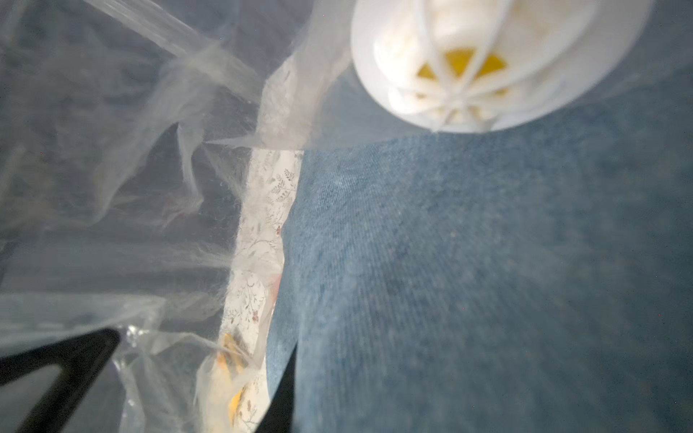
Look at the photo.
nearer the camera, pixel 569,169 or pixel 442,151 ... Pixel 569,169.
nearer the camera, pixel 374,351 or pixel 243,236 ... Pixel 374,351.
pixel 290,381 range from camera ... 7 cm.
viewer distance to pixel 313,355 ... 7 cm.
pixel 466,158 z-depth ... 7 cm.
straight-line distance pixel 569,169 to pixel 313,355 ... 8 cm.
point-to-point distance pixel 290,381–pixel 442,151 ... 8 cm.
